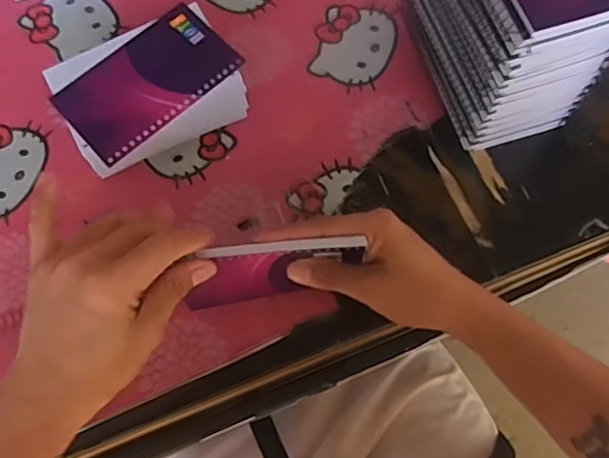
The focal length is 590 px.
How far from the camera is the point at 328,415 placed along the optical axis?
0.60 metres

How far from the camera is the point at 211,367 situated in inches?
17.26

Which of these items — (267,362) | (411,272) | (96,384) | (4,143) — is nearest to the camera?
(96,384)

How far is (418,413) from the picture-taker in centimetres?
58.6

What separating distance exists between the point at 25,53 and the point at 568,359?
51.4cm

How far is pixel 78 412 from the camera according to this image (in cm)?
33.1

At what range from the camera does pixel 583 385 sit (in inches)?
15.04

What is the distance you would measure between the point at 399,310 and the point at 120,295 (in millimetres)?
176

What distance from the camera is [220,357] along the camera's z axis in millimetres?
440

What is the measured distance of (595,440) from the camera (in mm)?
389

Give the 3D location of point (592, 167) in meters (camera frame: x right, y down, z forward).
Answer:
(0.237, -0.050, 0.478)

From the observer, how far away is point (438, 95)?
50.1cm

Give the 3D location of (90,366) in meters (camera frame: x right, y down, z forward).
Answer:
(-0.116, 0.075, 0.326)

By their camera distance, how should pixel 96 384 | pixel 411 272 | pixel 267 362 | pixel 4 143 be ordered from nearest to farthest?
pixel 96 384, pixel 411 272, pixel 267 362, pixel 4 143

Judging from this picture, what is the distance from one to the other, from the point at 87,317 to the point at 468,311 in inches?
9.23

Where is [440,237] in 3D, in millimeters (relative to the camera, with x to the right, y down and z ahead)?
(109, 7, 468)

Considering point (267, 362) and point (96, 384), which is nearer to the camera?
point (96, 384)

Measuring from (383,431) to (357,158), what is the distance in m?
0.28

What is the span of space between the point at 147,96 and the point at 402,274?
0.23 metres

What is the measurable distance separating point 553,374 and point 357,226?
0.538 ft

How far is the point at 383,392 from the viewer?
60.4 cm

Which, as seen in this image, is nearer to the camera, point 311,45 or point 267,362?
point 267,362

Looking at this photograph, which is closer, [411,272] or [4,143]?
[411,272]
